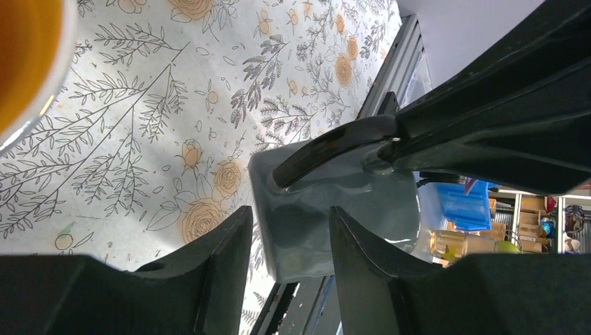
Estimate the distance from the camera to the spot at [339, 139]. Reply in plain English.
141 mm, roughly.
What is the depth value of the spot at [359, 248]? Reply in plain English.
Depth: 89 mm.
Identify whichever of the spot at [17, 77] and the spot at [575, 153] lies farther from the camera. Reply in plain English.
The spot at [575, 153] is farther.
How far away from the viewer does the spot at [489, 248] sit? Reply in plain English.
Approximately 679 mm.
